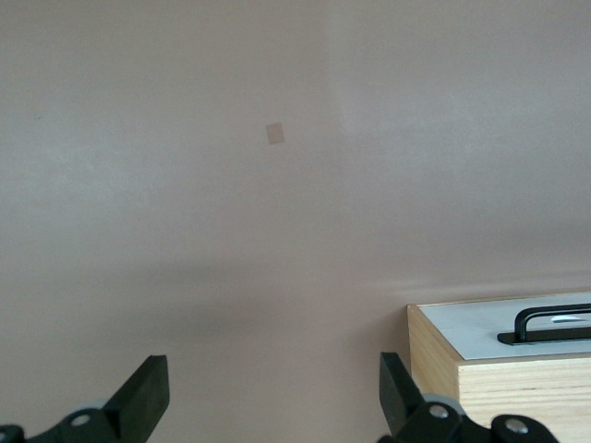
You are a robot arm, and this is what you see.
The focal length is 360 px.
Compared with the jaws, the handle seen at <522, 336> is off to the right.
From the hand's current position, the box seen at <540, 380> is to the right.
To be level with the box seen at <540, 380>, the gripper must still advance 17 centimeters.
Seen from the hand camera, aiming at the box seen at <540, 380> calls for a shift down.
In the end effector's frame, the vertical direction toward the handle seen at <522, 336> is down.
